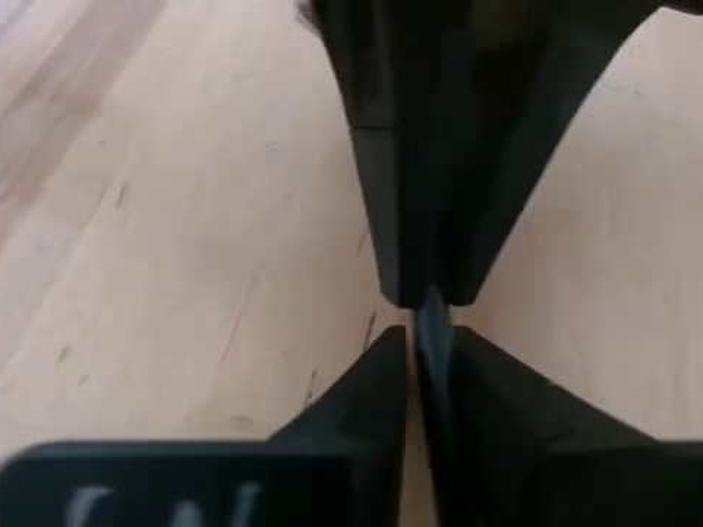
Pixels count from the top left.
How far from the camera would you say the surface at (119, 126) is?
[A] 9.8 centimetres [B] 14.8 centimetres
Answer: B
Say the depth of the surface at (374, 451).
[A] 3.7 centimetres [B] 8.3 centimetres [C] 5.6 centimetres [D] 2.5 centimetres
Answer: C
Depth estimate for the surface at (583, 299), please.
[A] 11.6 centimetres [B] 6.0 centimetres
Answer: A
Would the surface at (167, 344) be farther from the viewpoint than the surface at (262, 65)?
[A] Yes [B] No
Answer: B
